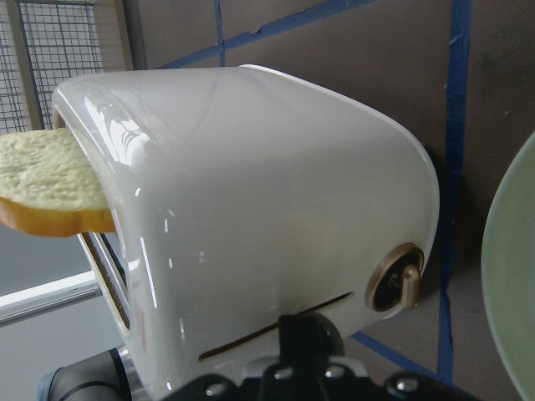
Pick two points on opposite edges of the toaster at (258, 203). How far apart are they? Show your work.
True size ≈ 21.1 cm
Edges: (96, 244), (431, 161)
Size in the image = √((431 - 96)² + (244 - 161)²) = 345 px
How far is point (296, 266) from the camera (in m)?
0.158
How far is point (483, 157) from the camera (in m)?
0.192
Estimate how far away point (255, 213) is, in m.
0.149
